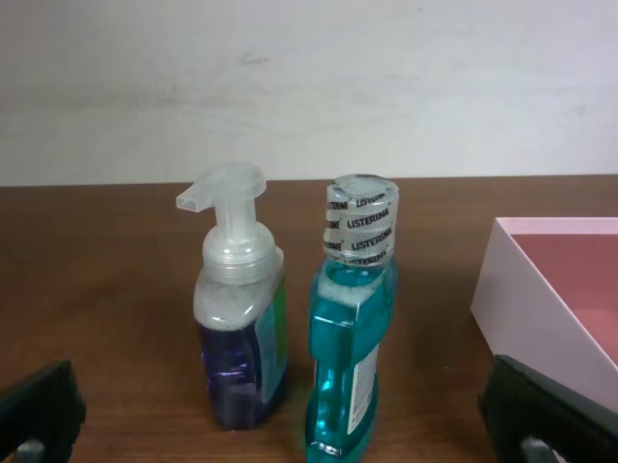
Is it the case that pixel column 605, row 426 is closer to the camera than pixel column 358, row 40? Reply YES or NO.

YES

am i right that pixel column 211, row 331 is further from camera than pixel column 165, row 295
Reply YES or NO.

NO

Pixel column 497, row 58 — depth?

Approximately 55.8 centimetres

